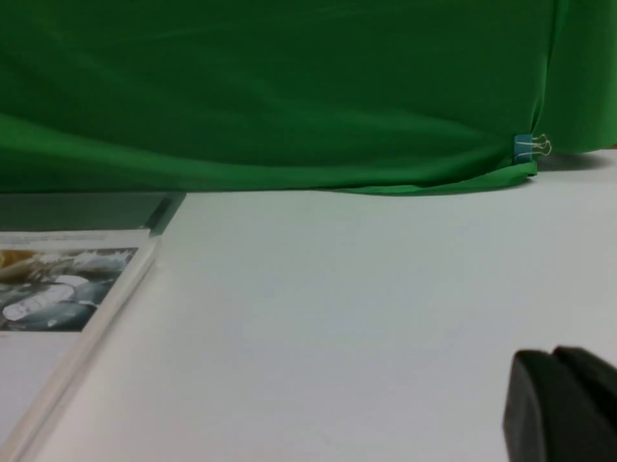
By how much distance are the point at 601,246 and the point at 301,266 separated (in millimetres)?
239

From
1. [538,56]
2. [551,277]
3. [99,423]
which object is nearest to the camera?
[99,423]

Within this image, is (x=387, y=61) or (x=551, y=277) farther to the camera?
(x=387, y=61)

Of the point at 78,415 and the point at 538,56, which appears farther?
the point at 538,56

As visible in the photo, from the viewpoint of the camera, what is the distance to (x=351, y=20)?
0.515 m

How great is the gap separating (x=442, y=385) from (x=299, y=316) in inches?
4.45

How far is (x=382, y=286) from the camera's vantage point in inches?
16.80

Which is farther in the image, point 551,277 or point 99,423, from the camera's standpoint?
point 551,277

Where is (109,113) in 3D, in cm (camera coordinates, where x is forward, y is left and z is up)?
(57.0, 18.9, 11.2)

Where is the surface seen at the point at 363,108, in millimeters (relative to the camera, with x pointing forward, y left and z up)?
(561, -53, 118)

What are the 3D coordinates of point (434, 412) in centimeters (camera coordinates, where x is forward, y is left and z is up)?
(31.1, -6.8, -9.8)

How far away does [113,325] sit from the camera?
0.406m

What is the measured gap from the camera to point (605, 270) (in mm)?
423

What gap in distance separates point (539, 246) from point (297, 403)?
252mm

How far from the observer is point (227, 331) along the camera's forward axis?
391mm

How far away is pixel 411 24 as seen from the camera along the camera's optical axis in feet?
1.694

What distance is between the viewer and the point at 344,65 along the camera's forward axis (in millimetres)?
539

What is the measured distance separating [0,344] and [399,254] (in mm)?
285

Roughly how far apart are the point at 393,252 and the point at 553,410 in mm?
383

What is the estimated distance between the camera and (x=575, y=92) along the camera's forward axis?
21.79 inches

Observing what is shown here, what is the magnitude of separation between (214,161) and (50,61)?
16.8 centimetres

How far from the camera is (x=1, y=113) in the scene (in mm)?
571

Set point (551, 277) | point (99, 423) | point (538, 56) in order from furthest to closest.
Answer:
point (538, 56) → point (551, 277) → point (99, 423)
